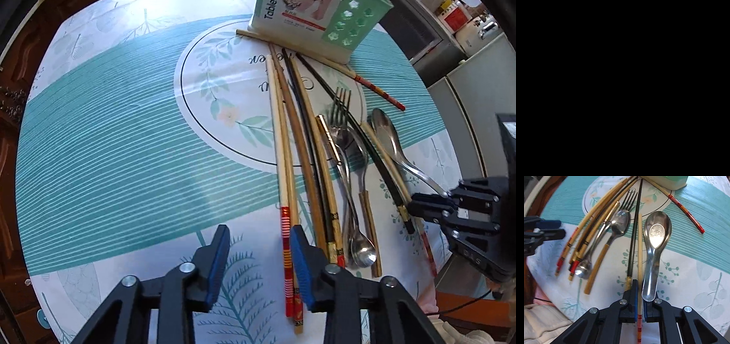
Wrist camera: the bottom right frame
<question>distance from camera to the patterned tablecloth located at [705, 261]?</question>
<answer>about 17.1 cm</answer>
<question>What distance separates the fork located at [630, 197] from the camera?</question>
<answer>about 23.4 cm</answer>
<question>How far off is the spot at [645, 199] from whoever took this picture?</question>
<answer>about 22.3 cm</answer>
